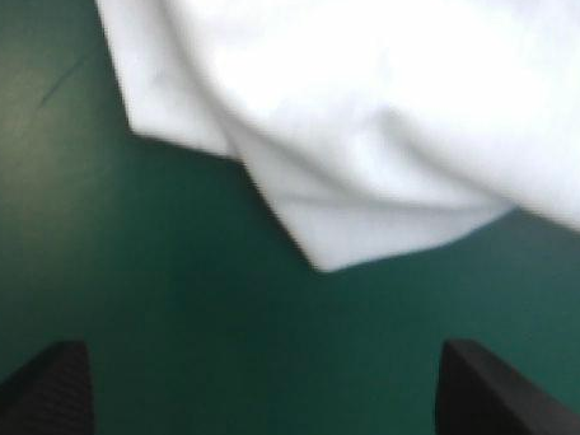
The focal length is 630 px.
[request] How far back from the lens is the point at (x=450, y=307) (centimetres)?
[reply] 16.0
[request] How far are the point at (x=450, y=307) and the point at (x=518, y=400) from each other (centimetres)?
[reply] 6.6
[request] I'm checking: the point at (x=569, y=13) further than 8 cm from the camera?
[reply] yes
